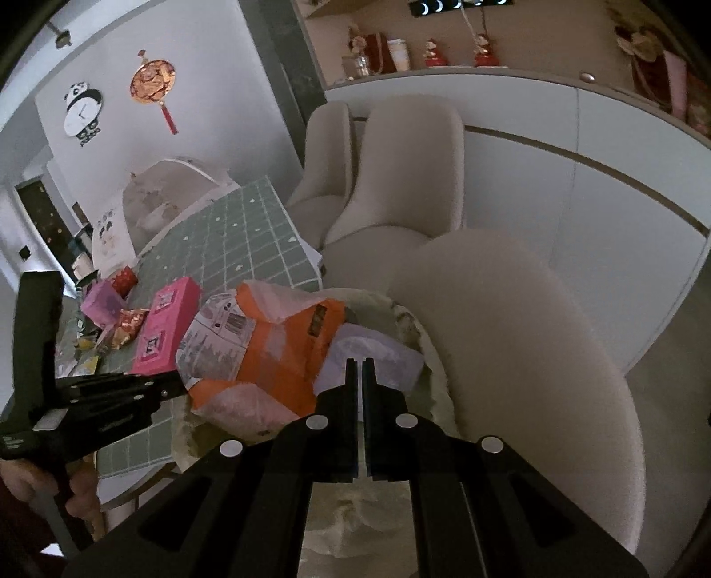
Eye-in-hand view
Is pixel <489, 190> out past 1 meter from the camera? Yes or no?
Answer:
No.
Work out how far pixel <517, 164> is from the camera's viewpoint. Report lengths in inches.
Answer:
24.1
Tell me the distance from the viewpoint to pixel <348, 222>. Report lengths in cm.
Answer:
97.4
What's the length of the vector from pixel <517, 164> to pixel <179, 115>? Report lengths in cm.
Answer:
213.7
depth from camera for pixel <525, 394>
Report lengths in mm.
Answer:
107
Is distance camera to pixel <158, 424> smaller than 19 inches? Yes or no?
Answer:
Yes.
